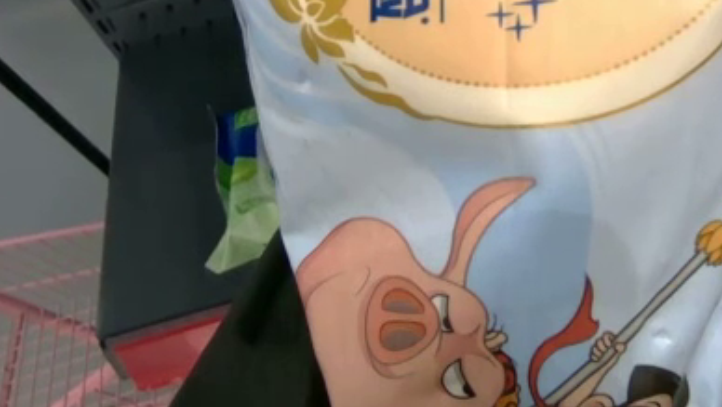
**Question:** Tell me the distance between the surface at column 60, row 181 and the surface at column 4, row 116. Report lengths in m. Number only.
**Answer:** 0.41

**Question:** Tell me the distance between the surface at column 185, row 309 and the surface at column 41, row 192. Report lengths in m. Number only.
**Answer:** 1.72

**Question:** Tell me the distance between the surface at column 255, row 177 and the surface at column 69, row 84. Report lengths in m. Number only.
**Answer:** 1.95

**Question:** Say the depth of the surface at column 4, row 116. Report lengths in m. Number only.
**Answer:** 2.16

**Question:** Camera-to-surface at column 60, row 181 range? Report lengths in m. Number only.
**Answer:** 1.94

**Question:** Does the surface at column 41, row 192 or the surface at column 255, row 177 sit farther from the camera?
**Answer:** surface at column 41, row 192

